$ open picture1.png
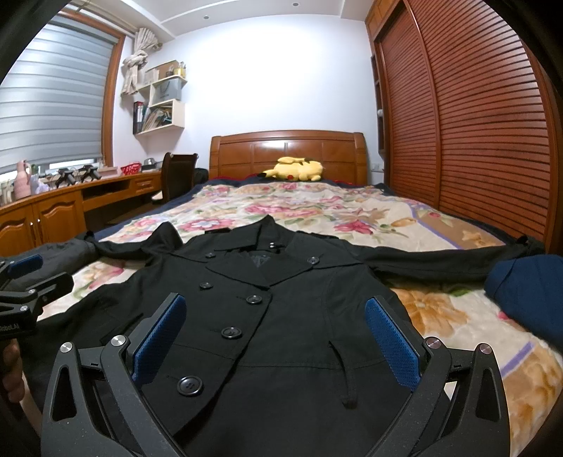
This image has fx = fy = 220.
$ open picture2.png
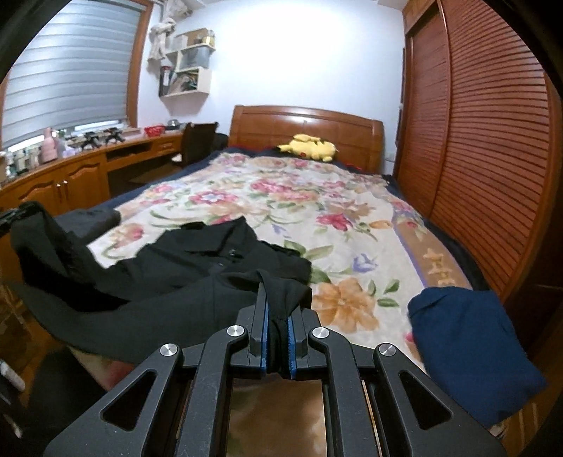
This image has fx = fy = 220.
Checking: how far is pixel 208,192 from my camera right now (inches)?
Somewhere near 38.0 in.
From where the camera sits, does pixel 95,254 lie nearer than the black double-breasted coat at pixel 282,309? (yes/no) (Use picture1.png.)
no
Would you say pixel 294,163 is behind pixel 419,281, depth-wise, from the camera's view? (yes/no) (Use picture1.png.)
yes
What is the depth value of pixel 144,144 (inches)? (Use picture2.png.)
Approximately 57.2 in.
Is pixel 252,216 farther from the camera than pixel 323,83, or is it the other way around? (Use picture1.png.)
That's pixel 323,83.
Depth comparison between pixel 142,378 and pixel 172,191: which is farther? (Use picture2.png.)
Probably pixel 172,191.
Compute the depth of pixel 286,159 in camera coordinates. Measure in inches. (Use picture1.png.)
Depth: 66.2 in.
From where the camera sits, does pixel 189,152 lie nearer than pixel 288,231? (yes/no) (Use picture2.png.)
no
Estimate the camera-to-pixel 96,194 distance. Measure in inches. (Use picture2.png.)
The depth is 42.4 in.
